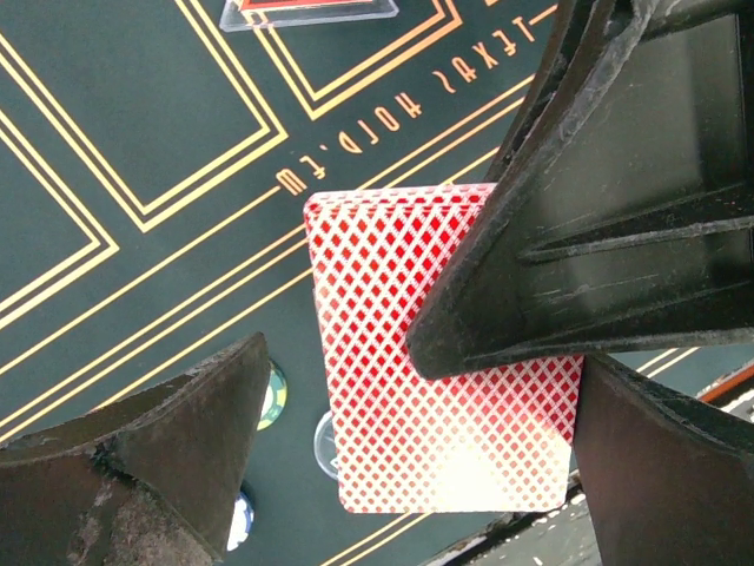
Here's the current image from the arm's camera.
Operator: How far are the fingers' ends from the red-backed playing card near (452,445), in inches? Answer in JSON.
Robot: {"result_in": 1.3}
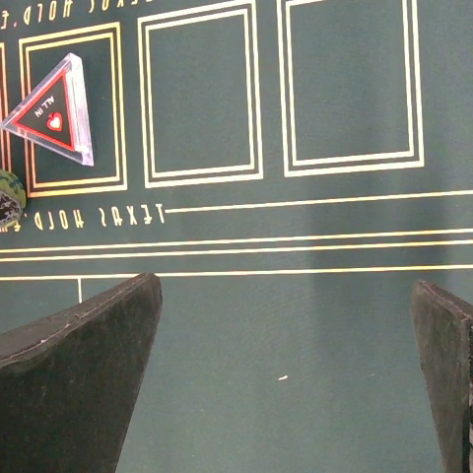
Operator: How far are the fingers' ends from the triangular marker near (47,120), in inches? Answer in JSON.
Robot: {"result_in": 8.6}
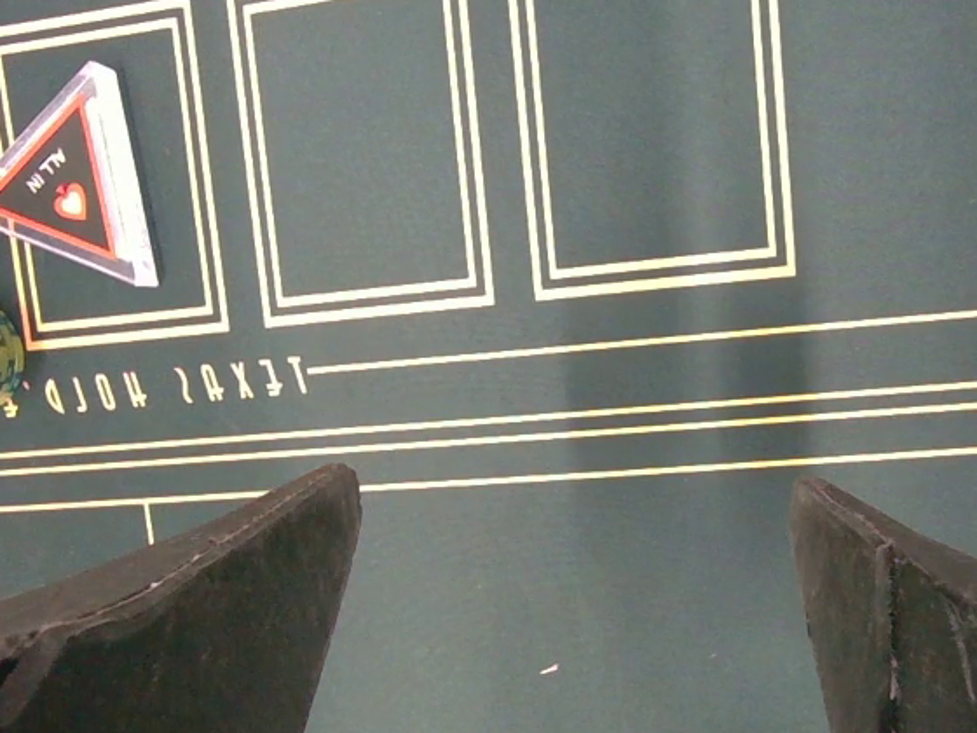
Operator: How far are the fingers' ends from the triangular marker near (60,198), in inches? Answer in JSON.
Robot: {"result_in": 8.3}
